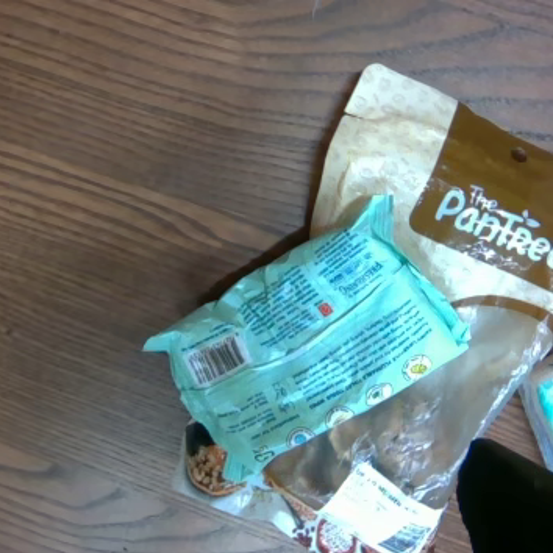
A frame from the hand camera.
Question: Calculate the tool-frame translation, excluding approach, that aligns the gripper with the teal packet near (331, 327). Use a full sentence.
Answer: The in-plane displacement from the gripper axis to the teal packet near (331, 327) amounts to 5.2 cm right and 3.9 cm down.

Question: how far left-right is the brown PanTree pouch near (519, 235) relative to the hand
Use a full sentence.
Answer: The side offset from the fingertips to the brown PanTree pouch near (519, 235) works out to 12.7 cm right.

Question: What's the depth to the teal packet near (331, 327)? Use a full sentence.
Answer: The range from the camera to the teal packet near (331, 327) is 21.4 cm.

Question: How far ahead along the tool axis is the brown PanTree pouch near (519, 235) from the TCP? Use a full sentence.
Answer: Along the tool axis, the brown PanTree pouch near (519, 235) sits beyond the tool tip by 12.3 cm.

